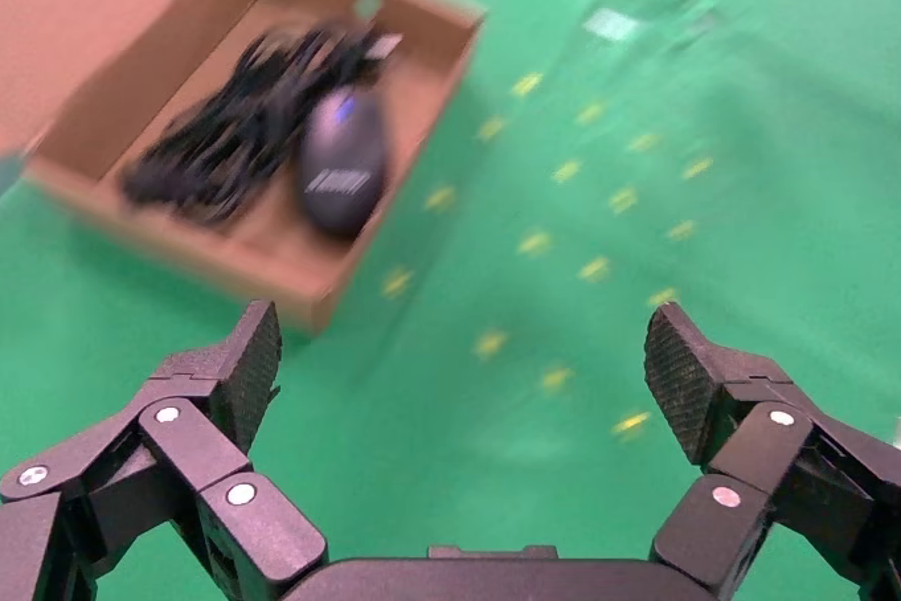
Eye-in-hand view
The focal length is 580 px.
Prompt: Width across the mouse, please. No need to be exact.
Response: 5 centimeters

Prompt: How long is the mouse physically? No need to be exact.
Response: 9 centimeters

